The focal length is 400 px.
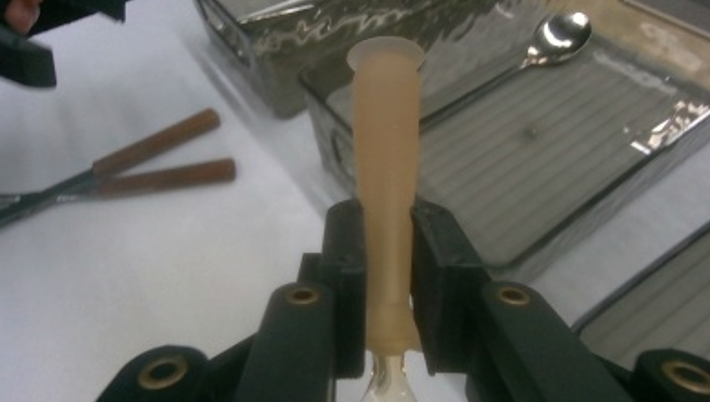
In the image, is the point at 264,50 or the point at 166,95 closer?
the point at 264,50

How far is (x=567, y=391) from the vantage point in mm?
48

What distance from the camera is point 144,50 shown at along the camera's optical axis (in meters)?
0.375

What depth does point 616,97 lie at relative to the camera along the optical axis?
287 millimetres

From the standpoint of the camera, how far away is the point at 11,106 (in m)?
0.346

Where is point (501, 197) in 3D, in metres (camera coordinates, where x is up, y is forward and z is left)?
(0.002, 0.248, -0.092)

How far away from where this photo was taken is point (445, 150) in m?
0.274

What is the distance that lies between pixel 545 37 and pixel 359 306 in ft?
1.015

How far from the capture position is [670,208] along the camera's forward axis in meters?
0.235

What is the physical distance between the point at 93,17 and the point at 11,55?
309mm

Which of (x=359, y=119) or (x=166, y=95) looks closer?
(x=359, y=119)

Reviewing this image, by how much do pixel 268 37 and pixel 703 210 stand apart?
0.282 meters

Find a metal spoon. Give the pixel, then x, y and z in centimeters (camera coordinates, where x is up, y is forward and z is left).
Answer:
[557,35], at (12.5, 30.1, -15.4)

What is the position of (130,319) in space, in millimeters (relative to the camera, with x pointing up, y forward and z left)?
(-69, 227, 131)

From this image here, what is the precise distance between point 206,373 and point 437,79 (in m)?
0.278

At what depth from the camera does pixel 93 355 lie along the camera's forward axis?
0.709 feet

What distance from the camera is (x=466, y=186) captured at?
0.837ft

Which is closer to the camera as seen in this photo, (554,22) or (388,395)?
(388,395)
